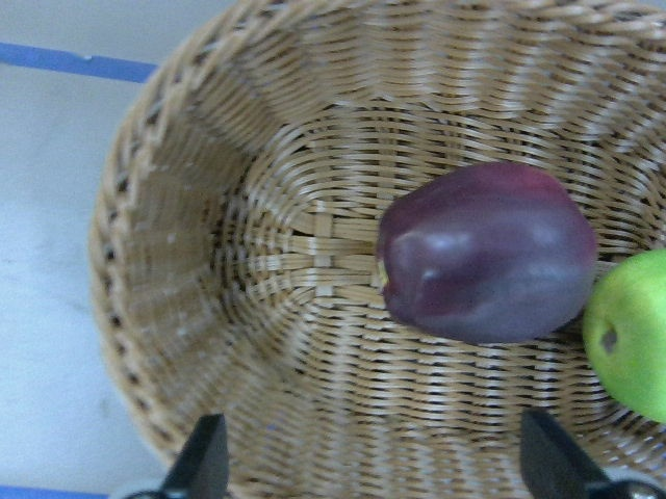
Suppose the green apple at (625, 311) were carried across to the other side of the gripper. Would the gripper then be to the right of it, as the camera sees it? Yes.
Rotate this picture by 180°. Which side is the dark maroon apple at (486, 252) on relative to the green apple at (625, 311), right or left? Right.
